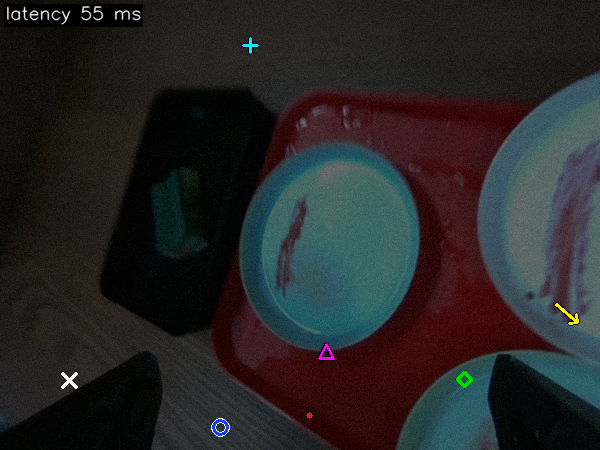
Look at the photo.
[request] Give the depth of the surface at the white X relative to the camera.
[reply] 58.2 centimetres
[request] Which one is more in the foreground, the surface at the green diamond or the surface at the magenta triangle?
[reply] The surface at the green diamond
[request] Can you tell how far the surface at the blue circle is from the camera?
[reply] 41.3 centimetres
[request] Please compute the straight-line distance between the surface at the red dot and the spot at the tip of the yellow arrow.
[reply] 22.7 centimetres
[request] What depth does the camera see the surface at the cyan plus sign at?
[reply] 49.9 centimetres
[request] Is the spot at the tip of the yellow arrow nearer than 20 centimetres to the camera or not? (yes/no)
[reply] No
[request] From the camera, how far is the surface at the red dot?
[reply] 35.5 centimetres
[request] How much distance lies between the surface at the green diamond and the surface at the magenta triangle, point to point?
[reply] 12.5 centimetres
